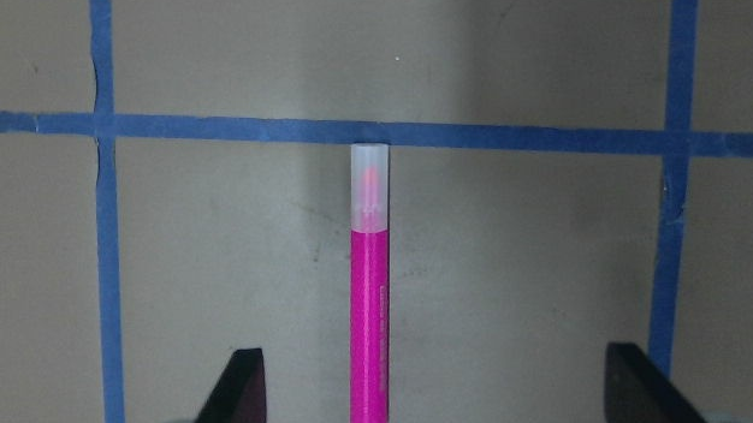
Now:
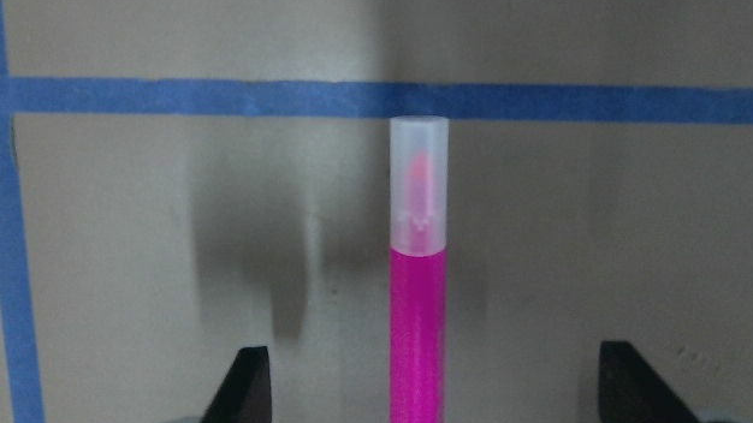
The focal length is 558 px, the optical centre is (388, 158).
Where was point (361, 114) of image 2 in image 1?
[334, 141]
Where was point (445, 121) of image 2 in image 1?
[386, 147]
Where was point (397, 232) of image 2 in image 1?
[354, 218]
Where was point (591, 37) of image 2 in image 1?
[482, 94]
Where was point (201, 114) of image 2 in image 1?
[232, 140]
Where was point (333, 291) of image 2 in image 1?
[315, 259]
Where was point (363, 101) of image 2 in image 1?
[336, 133]
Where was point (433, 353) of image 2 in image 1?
[378, 302]
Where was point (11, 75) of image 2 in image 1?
[115, 112]
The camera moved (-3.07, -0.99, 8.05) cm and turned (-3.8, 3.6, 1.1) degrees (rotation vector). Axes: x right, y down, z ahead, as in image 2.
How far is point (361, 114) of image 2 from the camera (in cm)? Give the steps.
Match in image 1: (334, 141)
Lens distortion: small
Corrected for the turn = (334, 141) rotated by (3.8, -3.6, -1.1) degrees = (297, 105)
Shift in x = 297 - 361 = -64 px
Pixels from centre = 297 - 388 = -91 px
Depth = (focal length * move right - pixels from centre * move ahead) / shift = (558 * (-3.07) - (-91) * 8.05) / (-64) = (-1713.06 - (-732.55)) / (-64) = -980.51 / (-64) = 15.3 cm
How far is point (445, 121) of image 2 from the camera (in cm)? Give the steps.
Match in image 1: (386, 147)
Lens distortion: small
Corrected for the turn = (386, 147) rotated by (3.8, -3.6, -1.1) degrees = (350, 110)
Shift in x = 350 - 445 = -95 px
Pixels from centre = 350 - 388 = -38 px
Depth = (focal length * move right - pixels from centre * move ahead) / shift = (558 * (-3.07) - (-38) * 8.05) / (-95) = (-1713.06 - (-305.9)) / (-95) = -1407.16 / (-95) = 14.8 cm
